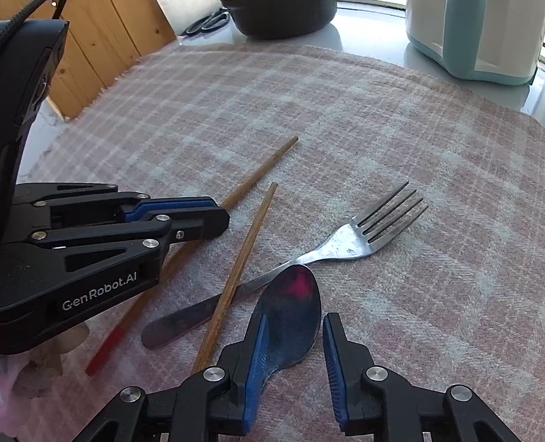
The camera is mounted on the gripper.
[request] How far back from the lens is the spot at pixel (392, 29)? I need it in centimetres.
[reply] It's 29 cm away.
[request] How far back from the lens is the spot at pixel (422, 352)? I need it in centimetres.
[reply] It's 11 cm away.
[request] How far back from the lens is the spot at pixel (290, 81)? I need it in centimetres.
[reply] It's 25 cm away.
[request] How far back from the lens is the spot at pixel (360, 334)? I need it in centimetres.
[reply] It's 12 cm away.
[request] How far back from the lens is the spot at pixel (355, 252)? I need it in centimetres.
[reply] It's 14 cm away.
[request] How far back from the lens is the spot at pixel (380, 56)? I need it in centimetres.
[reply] It's 25 cm away.
